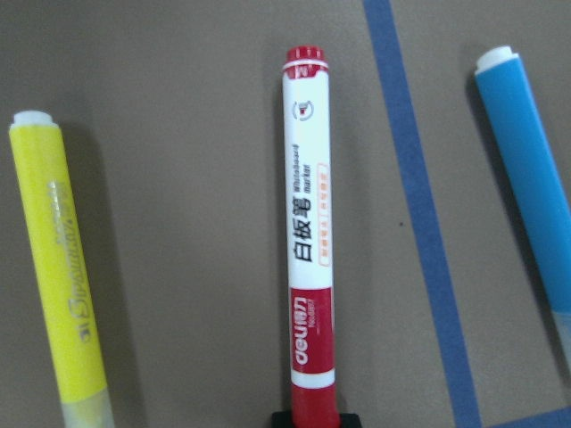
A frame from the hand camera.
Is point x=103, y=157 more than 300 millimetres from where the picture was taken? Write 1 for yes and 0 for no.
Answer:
0
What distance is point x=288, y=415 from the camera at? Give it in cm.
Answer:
15.0
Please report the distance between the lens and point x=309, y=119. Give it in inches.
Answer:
5.2
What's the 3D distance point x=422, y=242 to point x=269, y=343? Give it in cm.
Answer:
6.9
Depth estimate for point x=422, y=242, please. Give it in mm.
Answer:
156
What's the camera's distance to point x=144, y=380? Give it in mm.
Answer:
153
